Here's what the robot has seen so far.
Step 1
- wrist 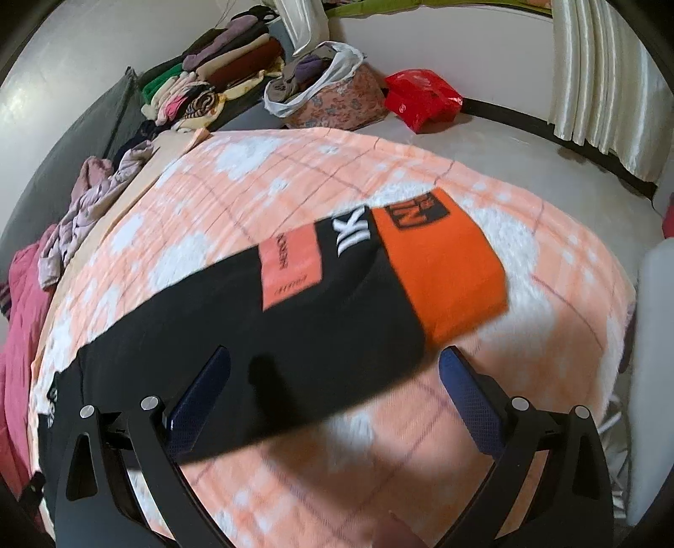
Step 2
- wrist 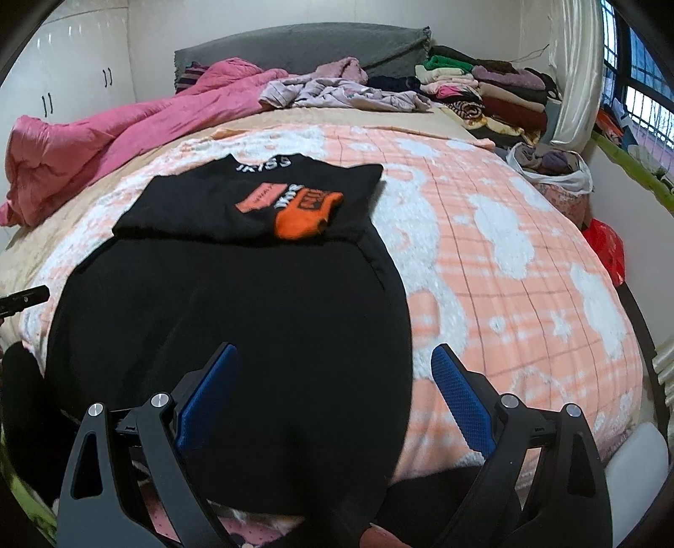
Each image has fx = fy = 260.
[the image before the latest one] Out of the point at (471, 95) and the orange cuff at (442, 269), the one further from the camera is the point at (471, 95).
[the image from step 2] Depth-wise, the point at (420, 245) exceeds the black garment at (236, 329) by 6.9 cm.
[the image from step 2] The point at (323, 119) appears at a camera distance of 70.7 cm.
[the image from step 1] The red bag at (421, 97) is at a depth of 85.9 cm.
